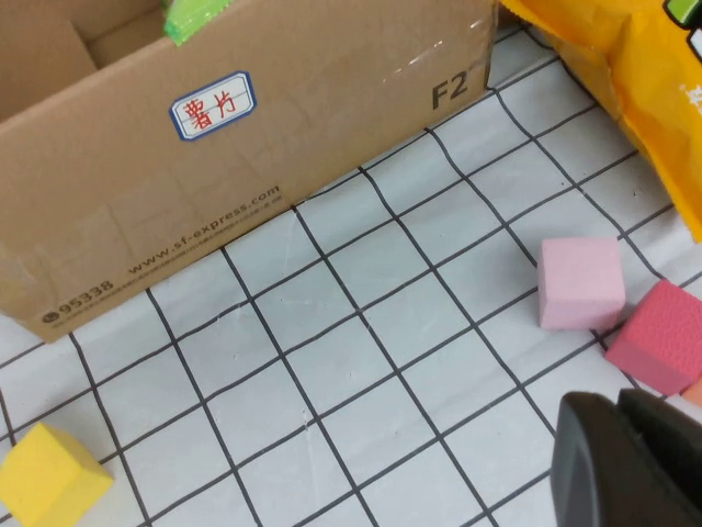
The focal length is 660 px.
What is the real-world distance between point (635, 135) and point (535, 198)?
63 millimetres

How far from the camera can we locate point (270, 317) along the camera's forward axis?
0.378 m

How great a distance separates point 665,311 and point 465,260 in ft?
0.354

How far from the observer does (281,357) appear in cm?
36.7

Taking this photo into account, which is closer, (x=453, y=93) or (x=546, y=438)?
(x=546, y=438)

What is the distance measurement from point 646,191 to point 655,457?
33.2 centimetres

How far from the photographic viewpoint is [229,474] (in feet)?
1.120

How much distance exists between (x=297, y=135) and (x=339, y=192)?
0.213ft

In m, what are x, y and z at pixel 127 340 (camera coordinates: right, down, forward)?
(-0.126, 0.039, 0.381)

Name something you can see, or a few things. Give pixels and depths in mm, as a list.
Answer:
- pink cube (581,283): 329 mm
- yellow cube (49,473): 315 mm

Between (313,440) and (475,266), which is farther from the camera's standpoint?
(475,266)

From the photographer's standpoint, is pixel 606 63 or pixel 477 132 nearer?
pixel 606 63

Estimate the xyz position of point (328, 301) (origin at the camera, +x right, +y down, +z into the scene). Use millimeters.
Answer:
(-11, 17, 379)

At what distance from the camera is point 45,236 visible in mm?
305

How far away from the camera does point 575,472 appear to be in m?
0.100

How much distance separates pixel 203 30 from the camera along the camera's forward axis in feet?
0.874

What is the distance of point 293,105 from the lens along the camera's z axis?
33.2 centimetres

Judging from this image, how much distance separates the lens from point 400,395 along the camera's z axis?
349 millimetres
